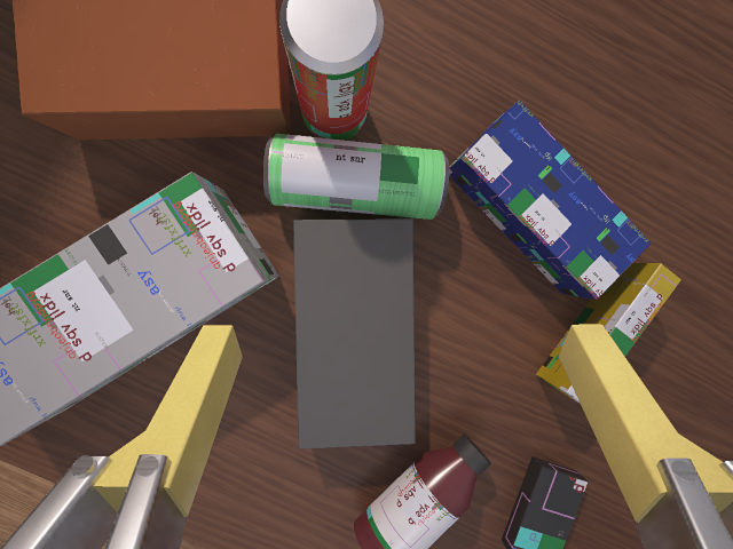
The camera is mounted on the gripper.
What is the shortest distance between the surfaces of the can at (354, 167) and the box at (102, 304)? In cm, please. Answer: 2.8
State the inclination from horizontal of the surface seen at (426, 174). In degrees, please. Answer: 5
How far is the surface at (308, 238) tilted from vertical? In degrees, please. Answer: 90
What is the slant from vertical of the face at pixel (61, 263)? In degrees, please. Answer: 90
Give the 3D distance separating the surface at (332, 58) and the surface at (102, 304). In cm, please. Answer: 20.6
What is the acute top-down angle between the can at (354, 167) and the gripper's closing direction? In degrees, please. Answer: 5
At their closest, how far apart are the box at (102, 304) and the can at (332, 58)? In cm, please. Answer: 8.6
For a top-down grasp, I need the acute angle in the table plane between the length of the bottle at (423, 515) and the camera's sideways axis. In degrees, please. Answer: 44
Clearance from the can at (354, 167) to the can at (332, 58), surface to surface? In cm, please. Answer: 0.5
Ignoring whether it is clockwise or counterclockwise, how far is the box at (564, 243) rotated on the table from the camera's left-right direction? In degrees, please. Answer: 45
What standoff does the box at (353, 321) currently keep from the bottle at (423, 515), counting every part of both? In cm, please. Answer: 2.3
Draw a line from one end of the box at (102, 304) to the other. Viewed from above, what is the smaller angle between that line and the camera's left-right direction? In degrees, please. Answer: 32
